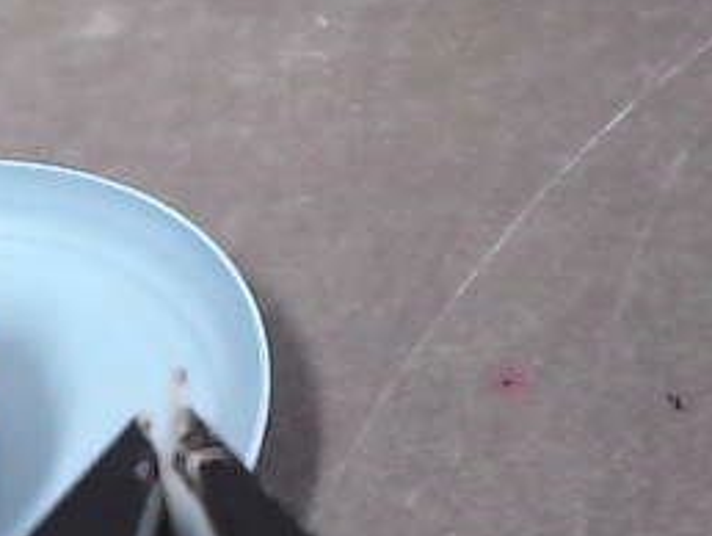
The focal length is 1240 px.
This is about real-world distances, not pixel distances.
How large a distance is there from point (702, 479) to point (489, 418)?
4.6 centimetres

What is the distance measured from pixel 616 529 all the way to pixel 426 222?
11.5 cm

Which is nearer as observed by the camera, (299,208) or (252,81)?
(299,208)

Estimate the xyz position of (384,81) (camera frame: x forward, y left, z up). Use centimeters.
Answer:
(42.7, -1.0, 6.3)

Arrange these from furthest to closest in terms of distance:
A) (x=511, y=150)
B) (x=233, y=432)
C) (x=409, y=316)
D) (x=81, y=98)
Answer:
1. (x=81, y=98)
2. (x=511, y=150)
3. (x=409, y=316)
4. (x=233, y=432)

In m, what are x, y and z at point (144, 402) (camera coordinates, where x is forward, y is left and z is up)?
(0.296, 0.050, -0.032)

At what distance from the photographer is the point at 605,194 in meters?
0.369

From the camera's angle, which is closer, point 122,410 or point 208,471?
point 208,471

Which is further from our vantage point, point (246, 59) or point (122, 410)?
point (246, 59)

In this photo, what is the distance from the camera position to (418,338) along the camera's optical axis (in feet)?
1.057

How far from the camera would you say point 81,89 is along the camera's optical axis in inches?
17.06

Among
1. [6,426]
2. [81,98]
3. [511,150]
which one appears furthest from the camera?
[81,98]

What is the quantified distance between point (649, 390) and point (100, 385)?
12.9 cm

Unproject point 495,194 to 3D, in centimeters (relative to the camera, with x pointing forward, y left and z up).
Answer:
(37.1, -4.0, 2.1)

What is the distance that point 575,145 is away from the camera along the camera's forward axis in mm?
389

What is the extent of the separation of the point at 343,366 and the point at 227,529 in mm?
213

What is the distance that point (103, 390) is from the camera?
29.9 cm

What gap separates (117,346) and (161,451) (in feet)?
0.643

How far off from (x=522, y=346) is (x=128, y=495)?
0.221 metres

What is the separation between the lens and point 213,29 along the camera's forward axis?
18.37 inches

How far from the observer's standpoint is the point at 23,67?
0.449 metres

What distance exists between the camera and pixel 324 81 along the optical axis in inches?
16.88

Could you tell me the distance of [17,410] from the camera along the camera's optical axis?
0.296 meters
